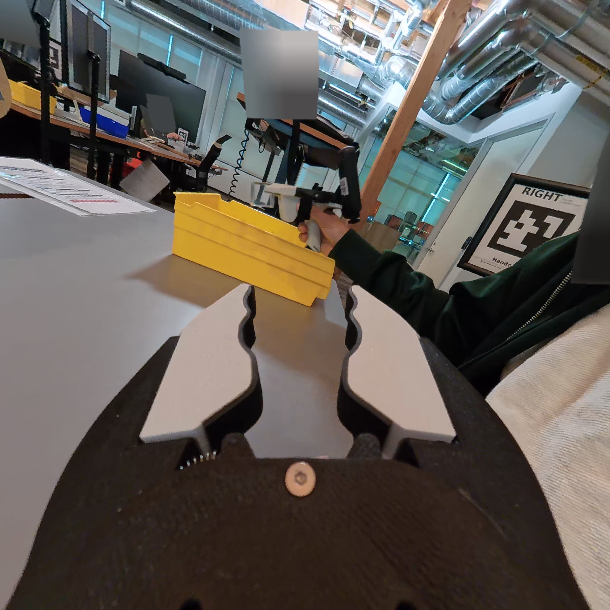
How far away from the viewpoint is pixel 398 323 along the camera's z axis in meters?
0.097

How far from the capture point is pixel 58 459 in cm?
14.3

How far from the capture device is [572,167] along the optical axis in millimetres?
2371

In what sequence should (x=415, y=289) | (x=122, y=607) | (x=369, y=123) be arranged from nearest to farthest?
(x=122, y=607), (x=415, y=289), (x=369, y=123)

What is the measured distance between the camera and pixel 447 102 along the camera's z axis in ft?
10.825

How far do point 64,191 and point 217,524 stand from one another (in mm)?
705

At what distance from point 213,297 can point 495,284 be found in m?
0.413

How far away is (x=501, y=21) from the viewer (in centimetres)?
179.7

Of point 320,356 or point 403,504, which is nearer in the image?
point 403,504

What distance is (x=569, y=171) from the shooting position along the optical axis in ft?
7.812

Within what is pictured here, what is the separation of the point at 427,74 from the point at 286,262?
3.001 m

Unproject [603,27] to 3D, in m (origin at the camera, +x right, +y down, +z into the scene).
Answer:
(1.899, -1.770, 1.630)

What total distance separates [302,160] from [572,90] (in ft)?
8.092

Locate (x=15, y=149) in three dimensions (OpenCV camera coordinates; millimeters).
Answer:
(-2014, -1080, 1778)

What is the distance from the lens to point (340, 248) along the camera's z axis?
1.587 ft

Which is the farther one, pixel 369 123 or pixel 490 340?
pixel 369 123

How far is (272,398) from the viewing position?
0.808ft
